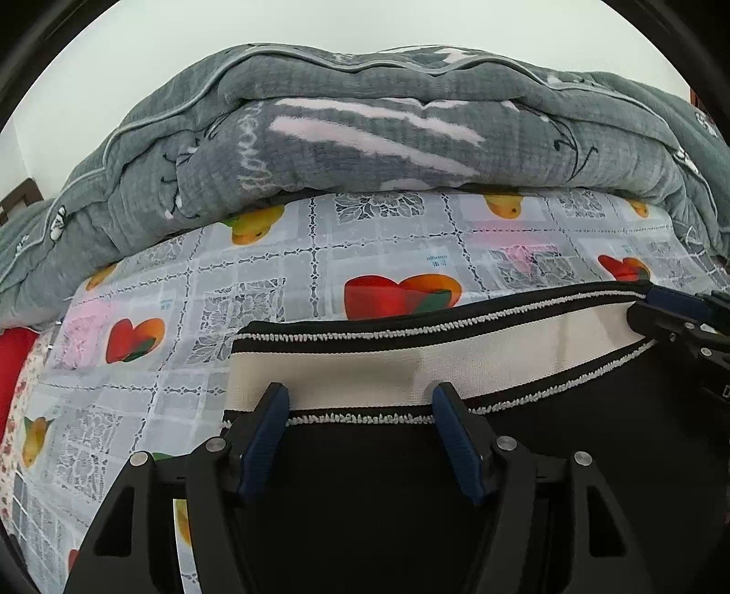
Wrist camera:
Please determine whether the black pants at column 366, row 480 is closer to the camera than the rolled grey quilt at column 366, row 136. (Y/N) Y
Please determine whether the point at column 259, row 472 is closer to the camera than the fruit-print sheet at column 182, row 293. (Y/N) Y
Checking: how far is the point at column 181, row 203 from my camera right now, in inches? approximately 9.4 inches
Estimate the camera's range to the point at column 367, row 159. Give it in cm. approximately 20.0 centimeters
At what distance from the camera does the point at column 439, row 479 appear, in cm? approximately 9.2 centimeters
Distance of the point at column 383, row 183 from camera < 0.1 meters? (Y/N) N
